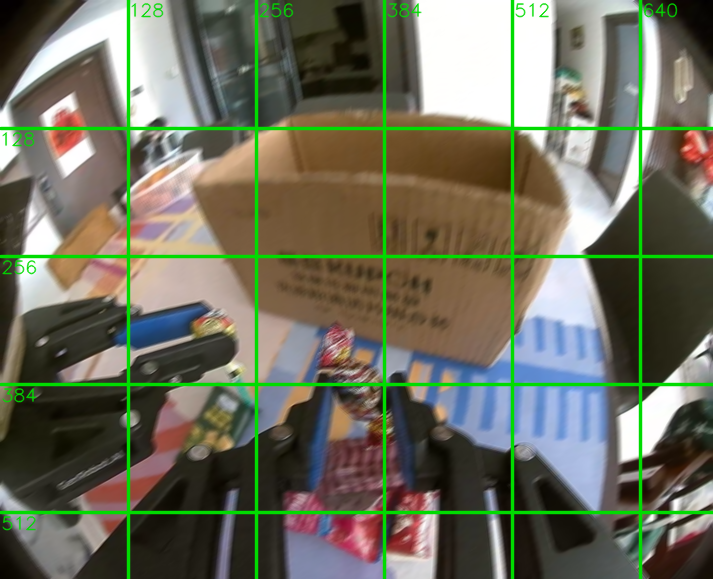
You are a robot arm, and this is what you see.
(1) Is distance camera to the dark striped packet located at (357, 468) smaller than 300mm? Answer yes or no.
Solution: Yes
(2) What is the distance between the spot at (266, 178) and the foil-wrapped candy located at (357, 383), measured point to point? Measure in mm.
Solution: 115mm
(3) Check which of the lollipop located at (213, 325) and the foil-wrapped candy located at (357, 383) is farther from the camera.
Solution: The lollipop
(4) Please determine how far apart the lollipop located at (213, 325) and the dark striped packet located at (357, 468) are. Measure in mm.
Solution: 128mm
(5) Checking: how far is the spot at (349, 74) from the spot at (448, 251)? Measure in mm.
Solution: 3603mm
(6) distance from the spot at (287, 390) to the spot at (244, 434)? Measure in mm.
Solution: 54mm
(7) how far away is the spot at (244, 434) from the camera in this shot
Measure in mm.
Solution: 194mm
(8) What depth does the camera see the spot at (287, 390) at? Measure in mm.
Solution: 217mm
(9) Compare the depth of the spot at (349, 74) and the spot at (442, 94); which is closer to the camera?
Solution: The spot at (442, 94)
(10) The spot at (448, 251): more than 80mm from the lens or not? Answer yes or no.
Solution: Yes
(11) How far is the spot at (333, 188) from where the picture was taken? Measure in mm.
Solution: 121mm
